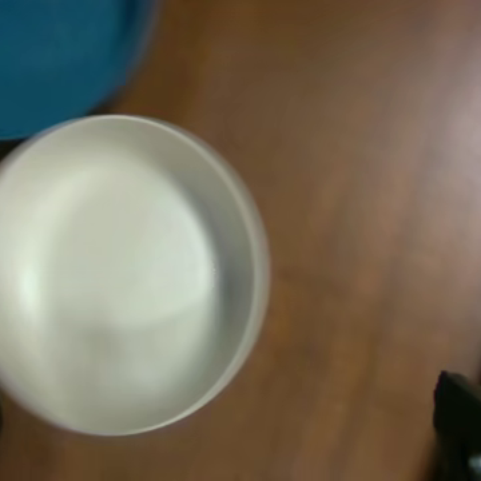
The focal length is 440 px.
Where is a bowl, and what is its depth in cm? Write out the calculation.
Pixel: (114, 269)
Opposite edges: (95, 434), (137, 118)
Span in pixels = √((137 − 95)² + (434 − 118)²) = 319 px
Real span ≈ 21.2 cm
Distance = focal length × real span ÷ span in pixels = 440 × 21.2 ÷ 319 = 29.2 cm
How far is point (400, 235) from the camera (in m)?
0.281
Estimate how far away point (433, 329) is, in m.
0.276
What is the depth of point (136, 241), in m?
0.316
